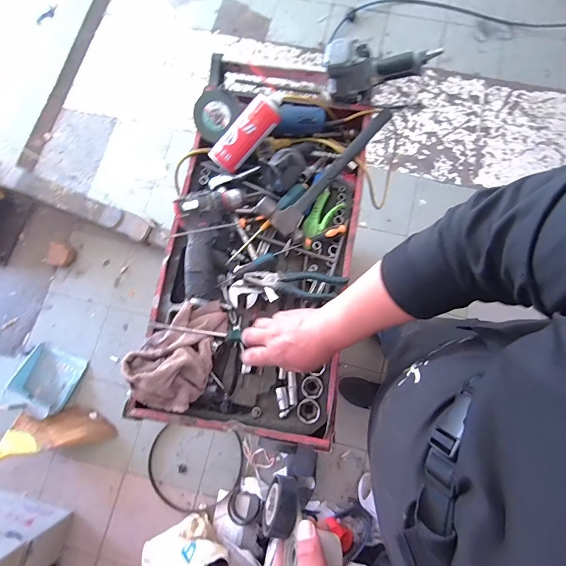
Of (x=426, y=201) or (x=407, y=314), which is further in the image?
(x=426, y=201)

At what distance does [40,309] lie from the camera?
154.9cm

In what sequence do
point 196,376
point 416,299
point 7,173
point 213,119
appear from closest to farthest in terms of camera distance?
1. point 416,299
2. point 196,376
3. point 213,119
4. point 7,173

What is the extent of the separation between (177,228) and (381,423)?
1.649 ft

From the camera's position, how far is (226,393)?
660mm

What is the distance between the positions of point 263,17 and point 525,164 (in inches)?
59.96

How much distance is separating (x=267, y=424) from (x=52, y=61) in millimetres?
2137

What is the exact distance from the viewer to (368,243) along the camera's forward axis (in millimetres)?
1531

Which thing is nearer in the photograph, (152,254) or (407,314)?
(407,314)

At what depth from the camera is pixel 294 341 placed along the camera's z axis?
20.45 inches

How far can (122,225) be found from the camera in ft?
4.890

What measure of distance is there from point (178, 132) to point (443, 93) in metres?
1.314

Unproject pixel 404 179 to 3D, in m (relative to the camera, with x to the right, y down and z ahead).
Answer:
(0.573, -0.487, 1.539)

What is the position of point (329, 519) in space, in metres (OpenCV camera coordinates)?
(0.175, 0.862, 1.266)

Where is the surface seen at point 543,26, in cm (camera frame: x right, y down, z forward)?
(131.9, -129.7, 159.5)

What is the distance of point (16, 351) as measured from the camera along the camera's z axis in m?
1.556

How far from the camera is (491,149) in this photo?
153.3 cm

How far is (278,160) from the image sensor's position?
2.153 ft

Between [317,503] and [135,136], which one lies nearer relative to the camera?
[317,503]

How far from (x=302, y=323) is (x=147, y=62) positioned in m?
1.909

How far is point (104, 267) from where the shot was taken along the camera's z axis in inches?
62.06

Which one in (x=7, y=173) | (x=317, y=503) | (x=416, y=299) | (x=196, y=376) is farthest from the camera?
(x=7, y=173)

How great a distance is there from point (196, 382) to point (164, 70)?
5.876 ft
